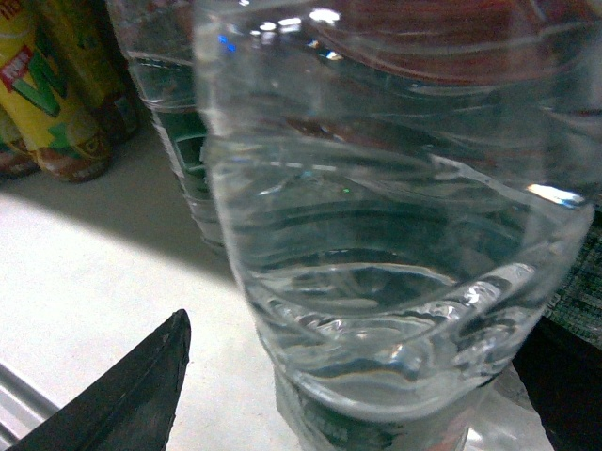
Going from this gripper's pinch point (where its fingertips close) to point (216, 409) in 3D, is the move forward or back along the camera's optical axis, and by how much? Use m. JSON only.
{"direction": "forward", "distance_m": 0.088}

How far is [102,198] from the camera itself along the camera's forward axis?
34.1cm

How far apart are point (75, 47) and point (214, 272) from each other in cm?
24.6

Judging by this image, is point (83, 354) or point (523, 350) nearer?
point (523, 350)

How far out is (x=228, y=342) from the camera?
0.217 m

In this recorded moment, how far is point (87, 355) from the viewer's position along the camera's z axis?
0.223 m

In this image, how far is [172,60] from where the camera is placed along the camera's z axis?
16.6cm

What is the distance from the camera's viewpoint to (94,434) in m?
0.062

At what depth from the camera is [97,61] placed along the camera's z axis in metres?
0.350

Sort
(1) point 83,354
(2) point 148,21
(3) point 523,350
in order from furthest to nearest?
(1) point 83,354
(2) point 148,21
(3) point 523,350

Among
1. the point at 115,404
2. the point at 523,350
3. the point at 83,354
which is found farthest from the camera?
the point at 83,354

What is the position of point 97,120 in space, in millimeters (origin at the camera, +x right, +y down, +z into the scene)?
(-201, -107, 356)

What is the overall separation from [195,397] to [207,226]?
0.332 feet

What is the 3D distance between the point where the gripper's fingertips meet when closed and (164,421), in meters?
0.049

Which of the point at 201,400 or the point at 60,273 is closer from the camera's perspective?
the point at 201,400

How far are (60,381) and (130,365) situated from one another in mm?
181

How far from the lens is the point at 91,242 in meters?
0.300

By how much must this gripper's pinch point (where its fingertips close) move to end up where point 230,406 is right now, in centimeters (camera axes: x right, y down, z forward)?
(-4.8, 6.5, 8.8)

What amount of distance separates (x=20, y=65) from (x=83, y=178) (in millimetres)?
105

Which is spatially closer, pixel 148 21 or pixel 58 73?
pixel 148 21

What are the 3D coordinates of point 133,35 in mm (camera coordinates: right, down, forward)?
(-78, -88, 167)

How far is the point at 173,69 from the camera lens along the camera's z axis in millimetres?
169

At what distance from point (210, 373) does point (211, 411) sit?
0.021 m

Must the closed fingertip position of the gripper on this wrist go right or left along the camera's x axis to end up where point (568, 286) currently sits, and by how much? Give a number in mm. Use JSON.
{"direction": "right", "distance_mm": 69}

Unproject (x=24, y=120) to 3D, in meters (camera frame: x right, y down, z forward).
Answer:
(-0.238, -0.094, 0.313)

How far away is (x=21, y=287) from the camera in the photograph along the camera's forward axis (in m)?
0.272

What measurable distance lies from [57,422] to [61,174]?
1.152 feet
